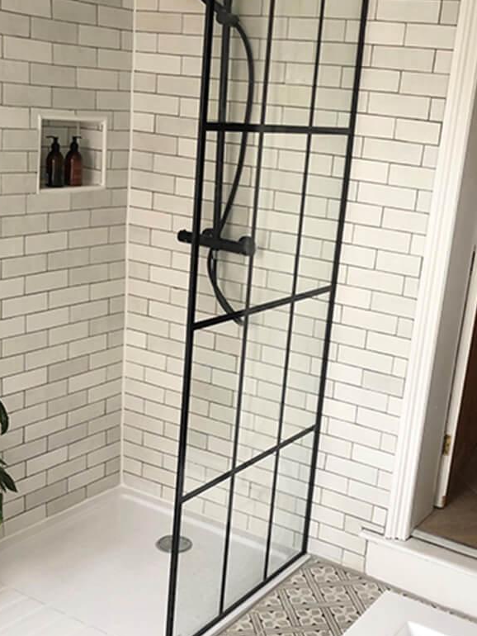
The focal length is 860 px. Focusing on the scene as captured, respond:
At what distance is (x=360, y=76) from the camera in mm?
2951

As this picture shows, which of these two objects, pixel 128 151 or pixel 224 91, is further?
pixel 128 151

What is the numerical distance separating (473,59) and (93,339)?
177cm

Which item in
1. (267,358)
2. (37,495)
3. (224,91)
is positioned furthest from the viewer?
(37,495)

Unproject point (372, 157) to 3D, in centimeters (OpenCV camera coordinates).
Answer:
(46, -55, 297)

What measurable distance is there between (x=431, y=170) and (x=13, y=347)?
1.59 metres

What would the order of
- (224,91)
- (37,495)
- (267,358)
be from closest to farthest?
(224,91)
(267,358)
(37,495)

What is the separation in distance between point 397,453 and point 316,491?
1.34 ft

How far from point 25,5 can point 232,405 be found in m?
1.48

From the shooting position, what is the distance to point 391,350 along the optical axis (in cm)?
302

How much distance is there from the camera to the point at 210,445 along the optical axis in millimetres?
2646

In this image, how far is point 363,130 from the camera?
298cm

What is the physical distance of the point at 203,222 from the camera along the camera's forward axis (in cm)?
240

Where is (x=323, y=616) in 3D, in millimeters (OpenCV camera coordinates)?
(297, 1040, 2913)

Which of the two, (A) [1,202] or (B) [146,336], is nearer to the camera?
(A) [1,202]

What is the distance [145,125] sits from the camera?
11.3 feet

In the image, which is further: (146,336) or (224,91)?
(146,336)

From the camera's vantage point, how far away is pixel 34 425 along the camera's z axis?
330 centimetres

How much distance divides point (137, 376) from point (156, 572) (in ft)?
2.88

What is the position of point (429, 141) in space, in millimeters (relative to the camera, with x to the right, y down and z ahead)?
(629, -577, 2847)

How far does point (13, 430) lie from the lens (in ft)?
10.6

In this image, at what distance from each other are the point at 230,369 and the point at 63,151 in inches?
48.2

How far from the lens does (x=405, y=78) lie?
2.87 meters
